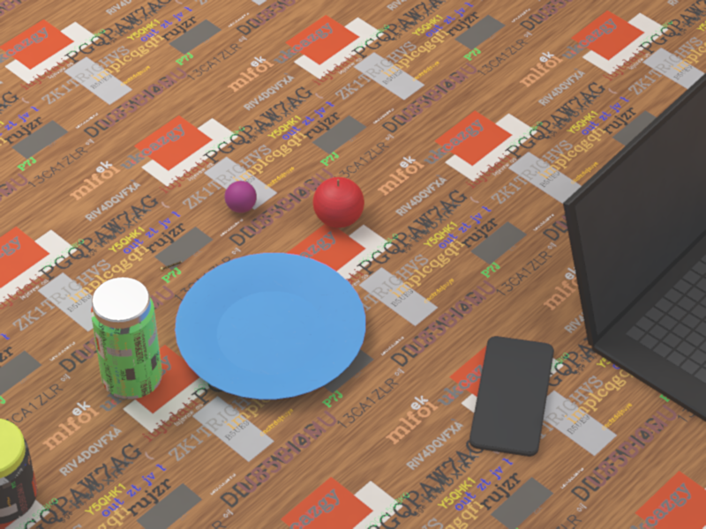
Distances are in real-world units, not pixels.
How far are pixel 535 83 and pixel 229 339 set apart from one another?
579 millimetres

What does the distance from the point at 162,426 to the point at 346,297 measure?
27.1 centimetres

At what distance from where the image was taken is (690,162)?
7.521 feet

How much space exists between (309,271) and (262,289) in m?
0.06

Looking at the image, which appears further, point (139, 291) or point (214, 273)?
point (214, 273)

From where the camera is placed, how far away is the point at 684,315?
2.29m

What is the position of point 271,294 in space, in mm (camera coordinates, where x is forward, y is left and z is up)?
(2322, 97, -35)

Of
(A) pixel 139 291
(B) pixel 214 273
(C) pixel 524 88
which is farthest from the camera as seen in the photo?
(C) pixel 524 88

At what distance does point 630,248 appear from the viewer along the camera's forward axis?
2.25 metres

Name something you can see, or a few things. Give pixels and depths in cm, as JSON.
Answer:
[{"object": "ball", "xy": [240, 197], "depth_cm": 238.6}, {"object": "plate", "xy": [270, 325], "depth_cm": 229.0}]

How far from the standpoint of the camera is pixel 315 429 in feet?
7.20

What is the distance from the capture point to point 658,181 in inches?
88.70

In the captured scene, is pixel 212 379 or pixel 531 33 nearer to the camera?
pixel 212 379

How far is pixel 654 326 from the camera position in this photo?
89.57 inches

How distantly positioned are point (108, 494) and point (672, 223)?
0.73m

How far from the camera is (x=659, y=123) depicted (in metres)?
2.22

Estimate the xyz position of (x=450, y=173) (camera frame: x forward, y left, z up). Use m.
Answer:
(2.459, -0.122, 0.115)

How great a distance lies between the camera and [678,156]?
2268 millimetres
